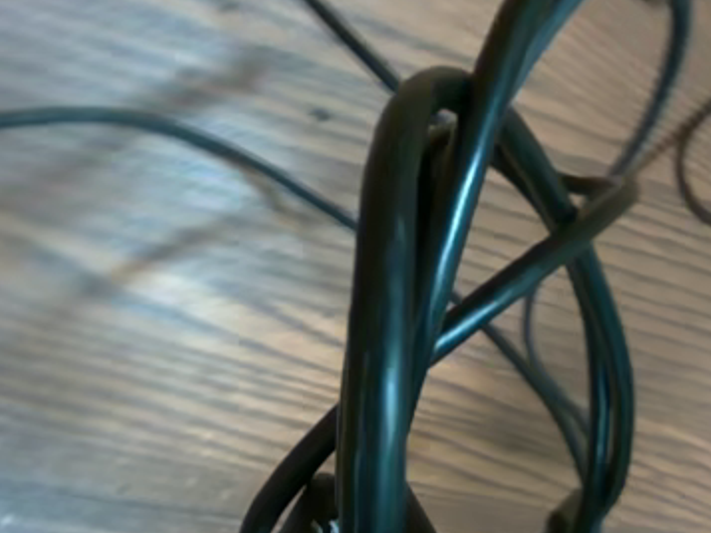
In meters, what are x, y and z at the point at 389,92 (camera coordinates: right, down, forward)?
(0.013, -0.063, 0.237)

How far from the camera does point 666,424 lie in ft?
1.052

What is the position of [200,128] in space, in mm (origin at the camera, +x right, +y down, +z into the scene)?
(-49, -44, 207)

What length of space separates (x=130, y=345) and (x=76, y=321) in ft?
0.056

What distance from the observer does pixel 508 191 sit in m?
0.265

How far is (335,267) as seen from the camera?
0.231 meters

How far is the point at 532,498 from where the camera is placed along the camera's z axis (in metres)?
0.282

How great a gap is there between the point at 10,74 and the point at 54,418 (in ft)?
0.326

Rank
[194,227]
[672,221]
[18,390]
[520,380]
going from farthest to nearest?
[672,221]
[520,380]
[194,227]
[18,390]

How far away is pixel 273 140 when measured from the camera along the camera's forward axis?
218 millimetres

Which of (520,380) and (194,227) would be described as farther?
(520,380)

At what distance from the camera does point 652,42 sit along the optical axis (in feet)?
0.980

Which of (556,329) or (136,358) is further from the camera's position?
(556,329)

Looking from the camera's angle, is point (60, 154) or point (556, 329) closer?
point (60, 154)

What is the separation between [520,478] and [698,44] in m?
0.225

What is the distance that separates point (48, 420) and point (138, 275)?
0.164 feet

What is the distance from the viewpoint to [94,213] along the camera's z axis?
0.194 metres

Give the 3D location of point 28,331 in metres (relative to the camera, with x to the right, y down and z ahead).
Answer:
(-0.094, 0.019, 0.188)

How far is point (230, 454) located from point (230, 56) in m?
0.131

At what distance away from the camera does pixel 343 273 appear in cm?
23.3

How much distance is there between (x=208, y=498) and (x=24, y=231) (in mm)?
102

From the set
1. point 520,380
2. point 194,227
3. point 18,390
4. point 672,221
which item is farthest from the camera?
point 672,221

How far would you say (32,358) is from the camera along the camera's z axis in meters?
0.188
